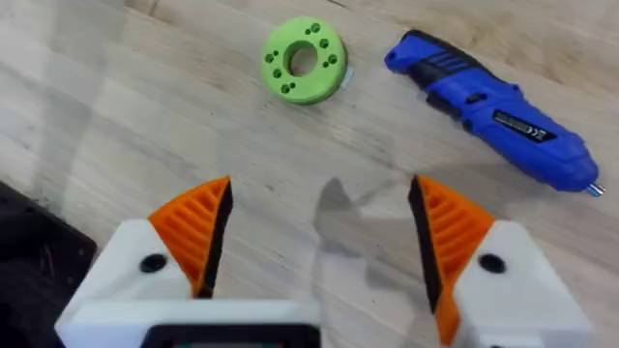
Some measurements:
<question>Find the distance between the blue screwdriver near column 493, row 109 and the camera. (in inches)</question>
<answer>11.9 inches</answer>
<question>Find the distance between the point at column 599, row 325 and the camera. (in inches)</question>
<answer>12.4 inches</answer>
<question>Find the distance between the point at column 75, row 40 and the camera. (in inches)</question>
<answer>18.2 inches</answer>
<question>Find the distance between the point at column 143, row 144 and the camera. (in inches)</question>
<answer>17.2 inches</answer>
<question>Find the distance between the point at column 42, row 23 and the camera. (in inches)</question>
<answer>18.8 inches</answer>
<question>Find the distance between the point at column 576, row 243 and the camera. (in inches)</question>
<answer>12.6 inches</answer>
